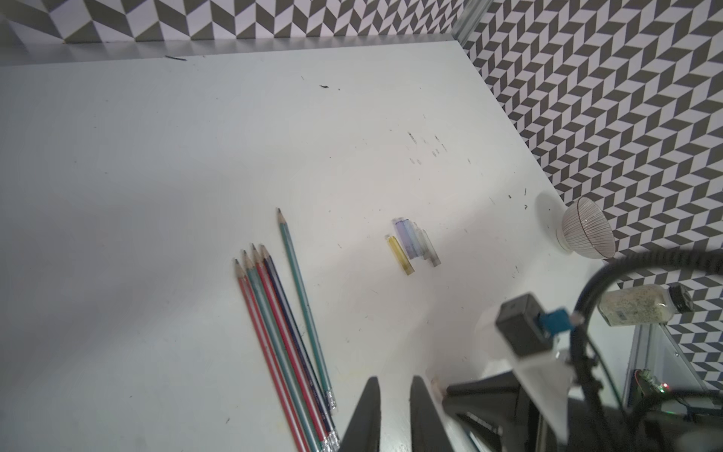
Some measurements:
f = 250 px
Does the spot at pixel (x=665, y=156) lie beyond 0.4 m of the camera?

Yes.

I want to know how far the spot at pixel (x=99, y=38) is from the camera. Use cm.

22.8 cm from the camera.

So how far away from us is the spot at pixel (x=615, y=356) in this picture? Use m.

0.461 m or so.

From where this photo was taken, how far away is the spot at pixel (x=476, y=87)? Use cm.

Approximately 54.6 cm.

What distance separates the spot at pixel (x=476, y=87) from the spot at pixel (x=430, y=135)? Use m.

~0.224 m

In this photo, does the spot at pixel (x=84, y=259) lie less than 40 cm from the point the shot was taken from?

Yes.

